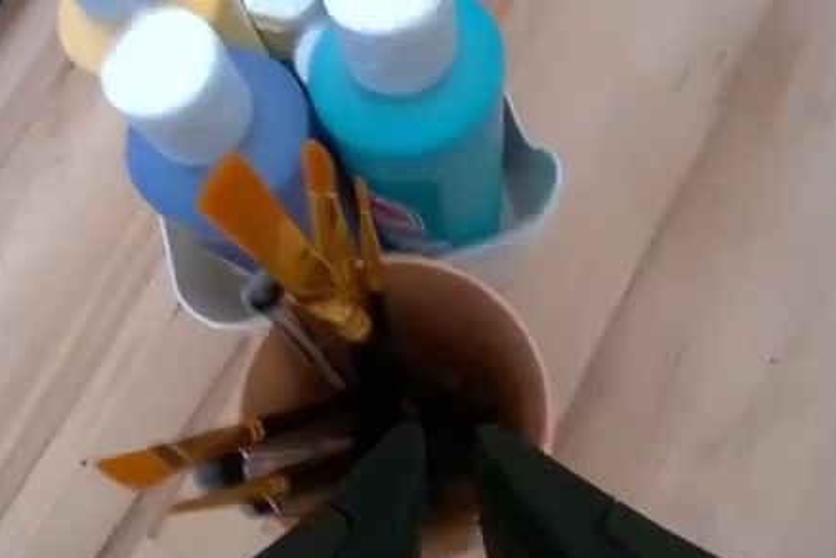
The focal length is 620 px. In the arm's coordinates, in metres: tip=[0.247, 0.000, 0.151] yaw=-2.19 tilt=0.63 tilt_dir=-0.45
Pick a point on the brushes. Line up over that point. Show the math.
Brushes: pixel (289, 241)
Where the gripper would land: (468, 494)
Offset right in the picture ≈ -0.030 m
Offset up in the picture ≈ 0.042 m
Picture right, in the arm's axes = (cos(yaw), sin(yaw)) = (cos(-2.19), sin(-2.19)) = (-0.580, -0.814)
Picture up, in the arm's axes = (-sin(yaw), cos(yaw)) = (0.814, -0.580)
Move = offset right × picture right + offset up × picture up = -0.030 × (-0.580, -0.814) + 0.042 × (0.814, -0.580) = (0.052, 0.000) m
Target = tip + move = (0.247, 0.000) + (0.052, 0.000) = (0.299, 0.000) m
Length of the move = √(0.052² + 0.000²) = 0.052 m
Lined up before the move (within 0.02 m)? 0.052 ≥ 0.02, so no
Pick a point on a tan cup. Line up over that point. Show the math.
Tan cup: pixel (430, 390)
Where the gripper would land: (468, 494)
Offset right in the picture ≈ -0.007 m
Offset up in the picture ≈ 0.022 m
Picture right, in the arm's axes = (cos(yaw), sin(yaw)) = (cos(-2.19), sin(-2.19)) = (-0.580, -0.814)
Picture up, in the arm's axes = (-sin(yaw), cos(yaw)) = (0.814, -0.580)
Move = offset right × picture right + offset up × picture up = -0.007 × (-0.580, -0.814) + 0.022 × (0.814, -0.580) = (0.022, -0.007) m
Target = tip + move = (0.247, 0.000) + (0.022, -0.007) = (0.269, -0.007) m
Length of the move = √(0.022² + (-0.007)²) = 0.023 m
Lined up before the move (within 0.02 m)? 0.023 ≥ 0.02, so no
